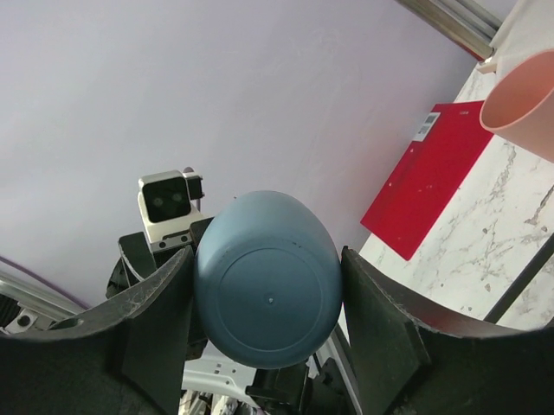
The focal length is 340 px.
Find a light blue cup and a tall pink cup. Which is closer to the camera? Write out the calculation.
Light blue cup: pixel (268, 283), depth: about 11.9 cm
Tall pink cup: pixel (518, 108), depth: about 36.3 cm
Compare the depths: 11.9 < 36.3
Closer: light blue cup
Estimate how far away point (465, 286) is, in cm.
43.5
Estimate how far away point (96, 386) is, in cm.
6.2
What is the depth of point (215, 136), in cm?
74.4
